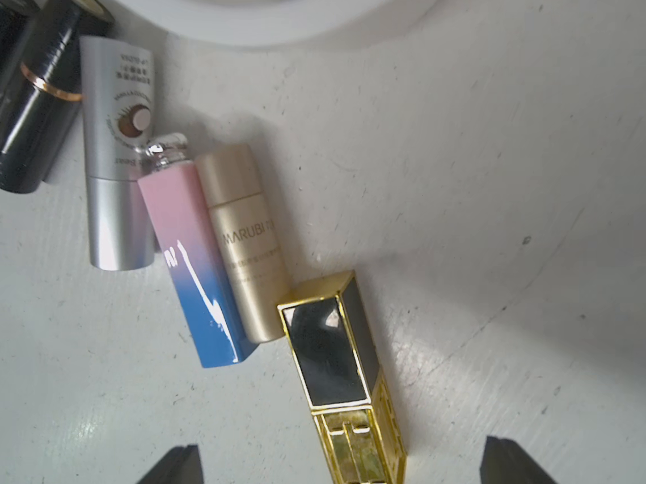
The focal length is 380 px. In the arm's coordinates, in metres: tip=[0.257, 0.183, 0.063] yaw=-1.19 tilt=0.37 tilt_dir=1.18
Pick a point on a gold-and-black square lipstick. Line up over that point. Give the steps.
Gold-and-black square lipstick: pixel (340, 368)
Where the gripper would land: (346, 379)
Error right in the image ≈ -0.003 m
Error up in the image ≈ 0.004 m
Image right, in the arm's axes = (cos(yaw), sin(yaw)) = (cos(-1.19), sin(-1.19)) = (0.372, -0.928)
Image up, in the arm's axes = (-sin(yaw), cos(yaw)) = (0.928, 0.372)
Move = error right * image right + error up * image up = -0.003 * (0.372, -0.928) + 0.004 * (0.928, 0.372) = (0.003, 0.004) m
Target = tip + move = (0.257, 0.183) + (0.003, 0.004) = (0.260, 0.187) m
Length of the move = sqrt(0.003^2 + 0.004^2) = 0.005 m
Lined up to begin with (within 0.02 m)? 0.005 < 0.02, so yes
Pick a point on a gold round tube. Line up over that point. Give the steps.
Gold round tube: pixel (250, 245)
Where the gripper would land: (346, 379)
Error right in the image ≈ -0.036 m
Error up in the image ≈ 0.040 m
Image right, in the arm's axes = (cos(yaw), sin(yaw)) = (cos(-1.19), sin(-1.19)) = (0.372, -0.928)
Image up, in the arm's axes = (-sin(yaw), cos(yaw)) = (0.928, 0.372)
Move = error right * image right + error up * image up = -0.036 * (0.372, -0.928) + 0.040 * (0.928, 0.372) = (0.024, 0.048) m
Target = tip + move = (0.257, 0.183) + (0.024, 0.048) = (0.281, 0.231) m
Length of the move = sqrt(0.024^2 + 0.048^2) = 0.054 m
Lined up to begin with (within 0.02 m)? 0.054 >= 0.02, so no
